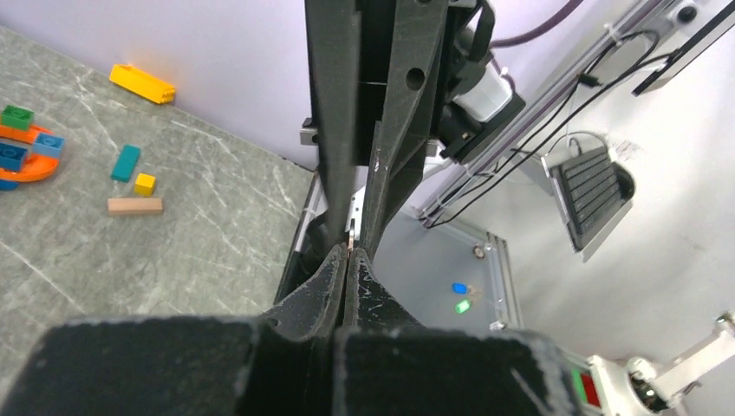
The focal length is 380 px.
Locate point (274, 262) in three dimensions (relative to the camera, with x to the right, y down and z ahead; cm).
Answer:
(-16.7, 9.4, 67.8)

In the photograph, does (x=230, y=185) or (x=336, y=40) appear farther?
(x=230, y=185)

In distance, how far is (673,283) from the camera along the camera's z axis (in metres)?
1.39

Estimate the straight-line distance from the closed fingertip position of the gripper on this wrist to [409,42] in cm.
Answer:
9.0

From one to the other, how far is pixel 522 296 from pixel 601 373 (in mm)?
655

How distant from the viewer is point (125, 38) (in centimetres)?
72.9

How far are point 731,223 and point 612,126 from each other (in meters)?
0.60

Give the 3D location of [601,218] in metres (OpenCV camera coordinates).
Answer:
(0.449, 0.016, 0.708)

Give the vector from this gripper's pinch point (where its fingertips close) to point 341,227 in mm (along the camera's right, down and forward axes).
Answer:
(-4, -10, 4)

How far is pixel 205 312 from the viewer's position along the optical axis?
0.56 meters

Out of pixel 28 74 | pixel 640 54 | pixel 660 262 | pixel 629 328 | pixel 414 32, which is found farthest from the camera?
pixel 629 328

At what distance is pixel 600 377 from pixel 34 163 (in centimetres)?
118.2

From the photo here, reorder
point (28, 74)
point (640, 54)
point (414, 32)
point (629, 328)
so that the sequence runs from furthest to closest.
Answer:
point (629, 328), point (28, 74), point (640, 54), point (414, 32)

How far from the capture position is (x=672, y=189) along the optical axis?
105.9 centimetres

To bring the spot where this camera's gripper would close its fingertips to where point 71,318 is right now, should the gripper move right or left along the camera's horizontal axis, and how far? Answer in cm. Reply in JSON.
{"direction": "left", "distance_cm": 37.6}

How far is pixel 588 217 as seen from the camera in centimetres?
65.5

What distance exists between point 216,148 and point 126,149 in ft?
0.54

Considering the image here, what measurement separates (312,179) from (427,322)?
399mm

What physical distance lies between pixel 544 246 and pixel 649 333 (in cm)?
86.7

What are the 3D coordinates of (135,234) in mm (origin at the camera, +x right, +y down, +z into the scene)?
(-363, 38, 583)

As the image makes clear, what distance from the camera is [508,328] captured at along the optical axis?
0.82m

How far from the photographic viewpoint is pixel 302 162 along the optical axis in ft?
2.96

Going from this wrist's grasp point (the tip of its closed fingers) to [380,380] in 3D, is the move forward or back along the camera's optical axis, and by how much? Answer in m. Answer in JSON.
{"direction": "back", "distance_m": 0.118}

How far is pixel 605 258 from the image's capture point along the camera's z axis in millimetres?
1315

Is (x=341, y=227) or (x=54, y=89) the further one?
(x=54, y=89)

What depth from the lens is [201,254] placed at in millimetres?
618
